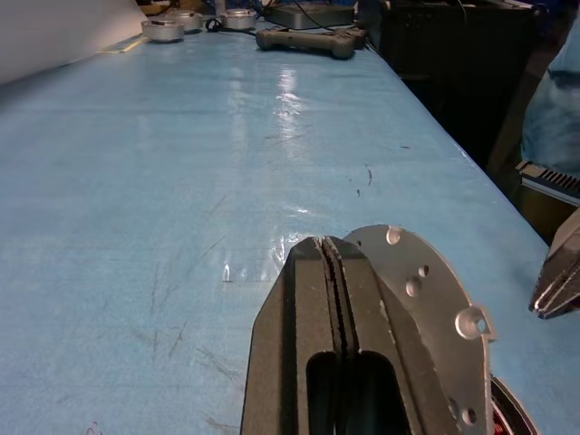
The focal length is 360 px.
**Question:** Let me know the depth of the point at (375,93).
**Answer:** 53.5 centimeters.

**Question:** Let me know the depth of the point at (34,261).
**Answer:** 24.4 centimeters.

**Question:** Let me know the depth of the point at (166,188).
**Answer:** 32.0 centimeters.

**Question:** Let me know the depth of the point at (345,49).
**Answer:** 68.1 centimeters.

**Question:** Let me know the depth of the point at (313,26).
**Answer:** 86.7 centimeters.

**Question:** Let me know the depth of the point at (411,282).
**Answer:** 10.5 centimeters.

